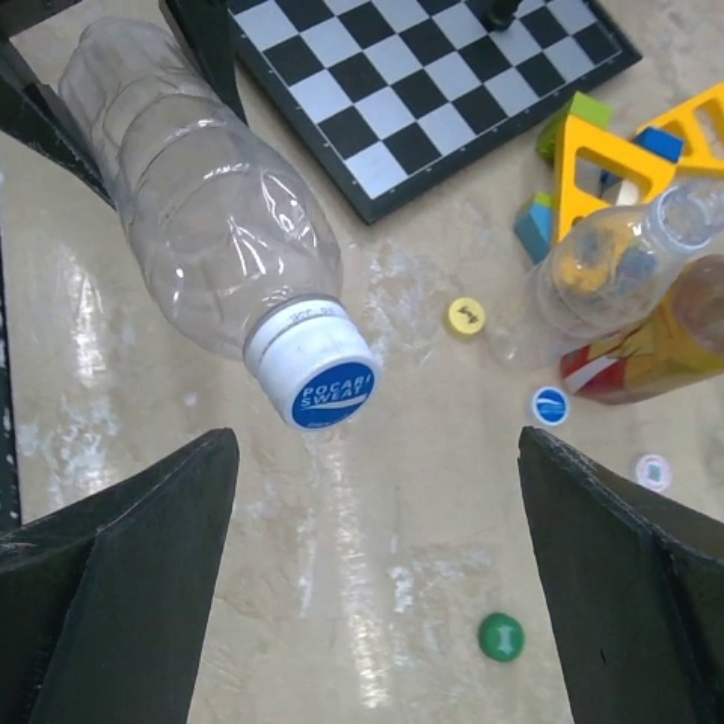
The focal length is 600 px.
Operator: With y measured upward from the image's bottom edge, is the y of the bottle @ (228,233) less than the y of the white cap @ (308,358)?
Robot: no
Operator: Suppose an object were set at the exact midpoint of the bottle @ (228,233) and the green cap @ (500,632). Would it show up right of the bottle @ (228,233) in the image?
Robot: yes
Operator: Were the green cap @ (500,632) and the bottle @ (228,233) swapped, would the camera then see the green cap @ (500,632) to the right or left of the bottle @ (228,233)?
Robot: left
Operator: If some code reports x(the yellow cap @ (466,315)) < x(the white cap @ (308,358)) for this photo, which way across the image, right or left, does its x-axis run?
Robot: left
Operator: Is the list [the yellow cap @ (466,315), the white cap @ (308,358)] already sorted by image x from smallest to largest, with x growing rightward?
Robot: no
